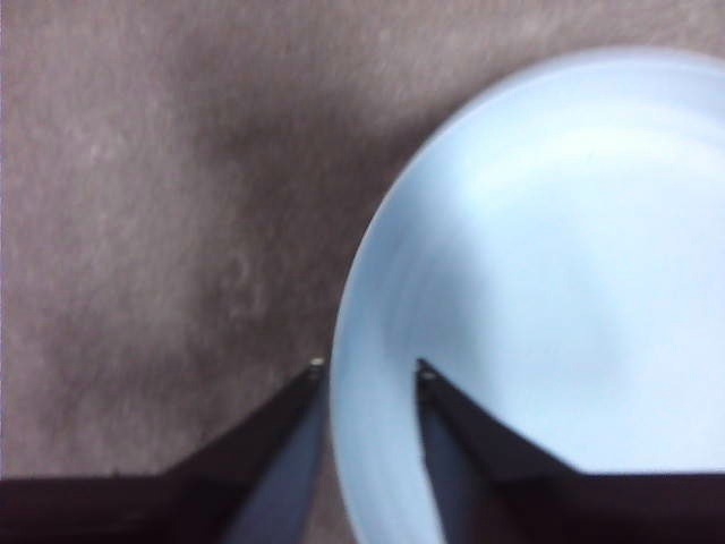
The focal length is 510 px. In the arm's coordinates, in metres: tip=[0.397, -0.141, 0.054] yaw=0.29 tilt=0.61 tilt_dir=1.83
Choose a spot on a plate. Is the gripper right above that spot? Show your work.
Plate: pixel (542, 252)
Where the gripper would land: (369, 382)
Offset right in the image ≈ 0.063 m
Offset up in the image ≈ 0.047 m
Image right, in the arm's axes = (cos(yaw), sin(yaw)) = (cos(0.29), sin(0.29)) = (0.958, 0.286)
Image up, in the arm's axes = (-sin(yaw), cos(yaw)) = (-0.286, 0.958)
Move = offset right × image right + offset up × image up = 0.063 × (0.958, 0.286) + 0.047 × (-0.286, 0.958) = (0.047, 0.063) m
Target = tip + move = (0.397, -0.141) + (0.047, 0.063) = (0.444, -0.078) m
Distance to move = √(0.047² + 0.063²) = 0.079 m
Lined up (within 0.02 m)? 0.079 ≥ 0.02, so no
